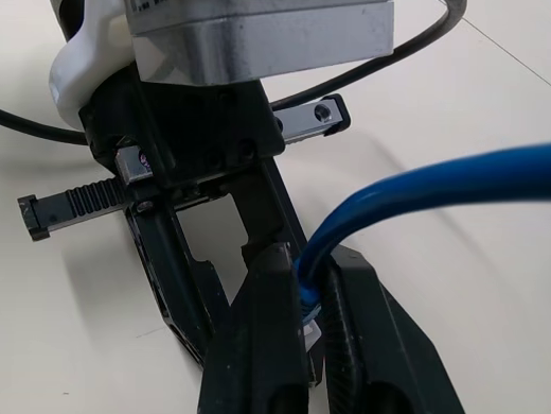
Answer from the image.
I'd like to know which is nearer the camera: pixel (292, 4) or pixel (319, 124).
Pixel (292, 4).

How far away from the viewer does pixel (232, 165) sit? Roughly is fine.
Approx. 5 inches.

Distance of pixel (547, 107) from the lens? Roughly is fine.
Approx. 11 inches.

